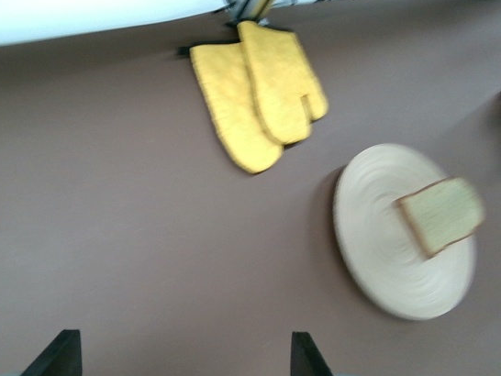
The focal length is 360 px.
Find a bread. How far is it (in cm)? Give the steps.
Pixel: (441, 215)
Edges: (429, 185), (459, 239)
Apparent size = sqrt((459 - 429)^2 + (239 - 185)^2) = 62 px
Real size ≈ 10.6 cm
Depth = focal length * real size / apparent size = 360 * 10.6 / 62 = 61.5 cm
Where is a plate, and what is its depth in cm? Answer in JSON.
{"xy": [372, 229], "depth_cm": 59.8}
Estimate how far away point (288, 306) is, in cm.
52.2
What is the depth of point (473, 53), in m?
0.901
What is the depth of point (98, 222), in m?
0.455
